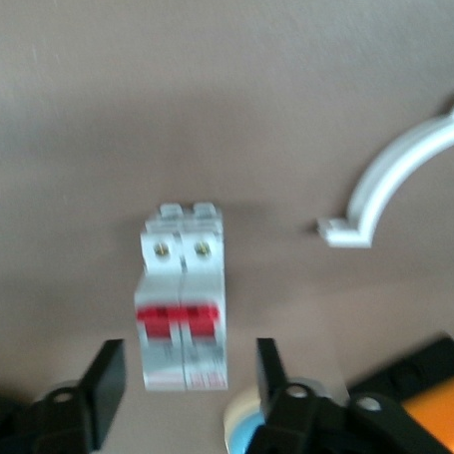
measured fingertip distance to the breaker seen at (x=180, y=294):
3 cm
